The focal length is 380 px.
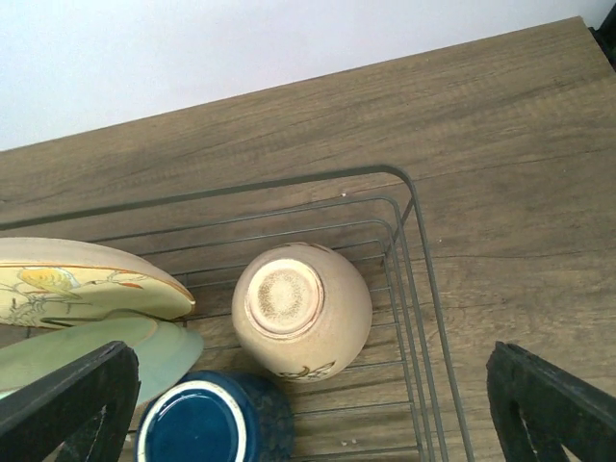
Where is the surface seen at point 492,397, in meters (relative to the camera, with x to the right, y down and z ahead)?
(0.046, 0.041, 0.092)

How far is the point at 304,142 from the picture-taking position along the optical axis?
0.42m

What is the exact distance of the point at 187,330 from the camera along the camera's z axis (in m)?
0.30

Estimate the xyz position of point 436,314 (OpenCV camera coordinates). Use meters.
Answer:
(0.111, 0.071, 0.318)

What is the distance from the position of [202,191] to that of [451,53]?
32.8cm

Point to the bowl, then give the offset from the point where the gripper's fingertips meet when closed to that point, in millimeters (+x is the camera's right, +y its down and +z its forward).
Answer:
(301, 311), offset (-5, 22, 170)

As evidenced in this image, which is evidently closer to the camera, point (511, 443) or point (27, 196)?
point (511, 443)

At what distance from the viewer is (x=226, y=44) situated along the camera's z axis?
40.1 centimetres

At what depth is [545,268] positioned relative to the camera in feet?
1.07

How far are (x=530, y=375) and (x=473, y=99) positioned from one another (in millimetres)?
395

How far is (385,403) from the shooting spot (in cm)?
28.8

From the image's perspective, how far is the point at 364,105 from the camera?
427 mm

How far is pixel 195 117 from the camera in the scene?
46.5 cm

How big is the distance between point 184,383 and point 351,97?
0.34 meters

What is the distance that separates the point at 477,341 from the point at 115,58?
1.485ft

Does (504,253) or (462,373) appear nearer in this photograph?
(462,373)

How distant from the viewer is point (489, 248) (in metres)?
0.34

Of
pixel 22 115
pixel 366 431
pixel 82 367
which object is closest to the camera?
pixel 82 367
